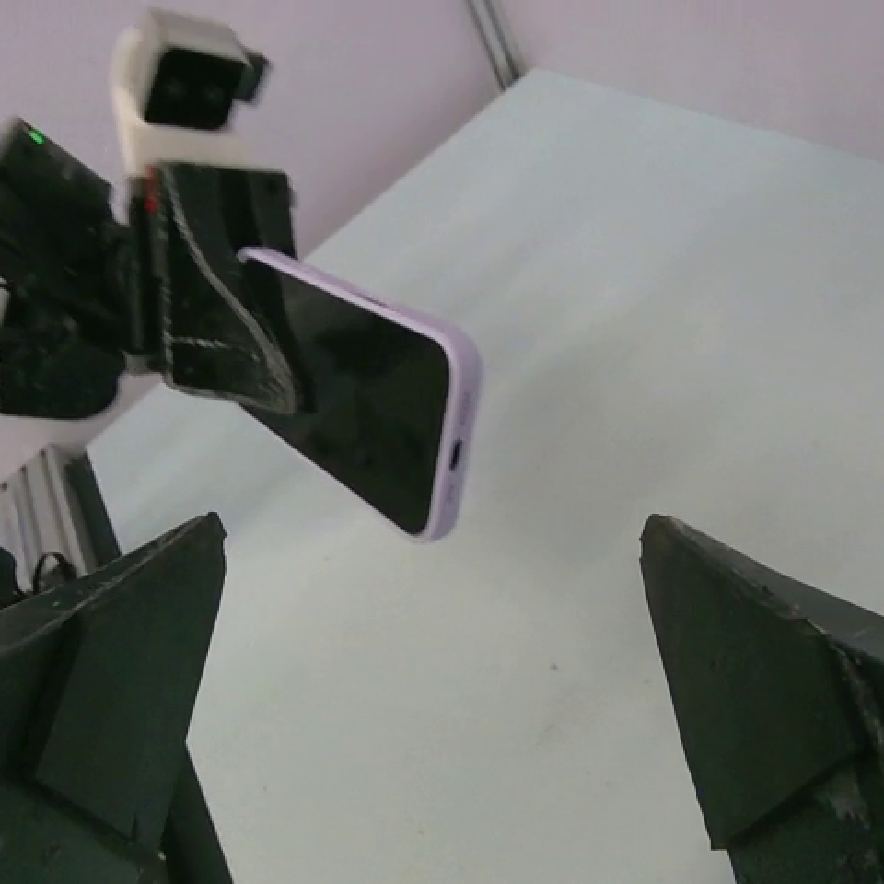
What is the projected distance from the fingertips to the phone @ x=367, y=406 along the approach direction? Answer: Around 9.0 centimetres forward.
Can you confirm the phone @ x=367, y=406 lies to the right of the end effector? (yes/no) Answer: No
